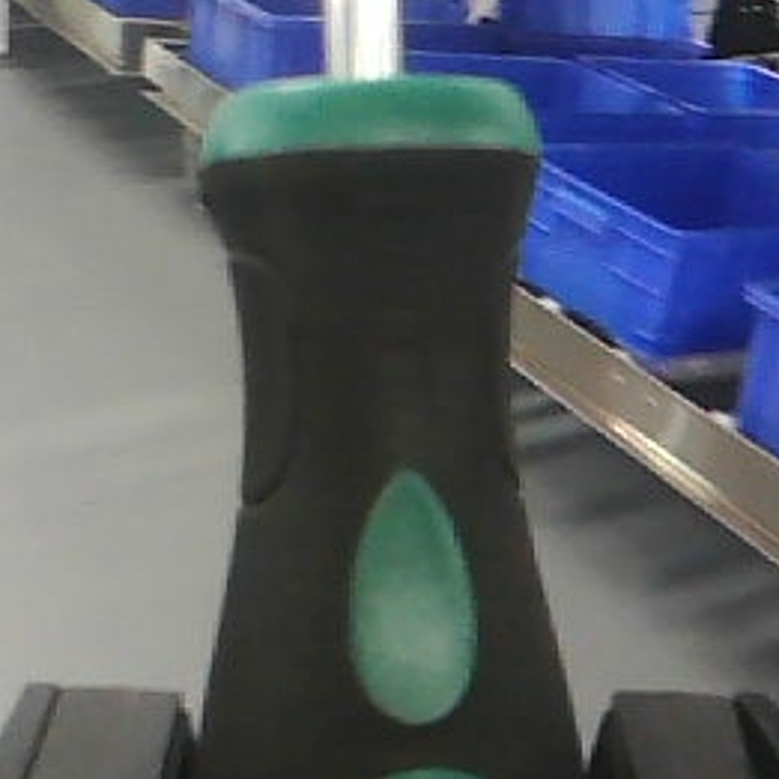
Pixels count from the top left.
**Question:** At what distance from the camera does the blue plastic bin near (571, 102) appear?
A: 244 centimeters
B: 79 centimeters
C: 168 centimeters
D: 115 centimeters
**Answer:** A

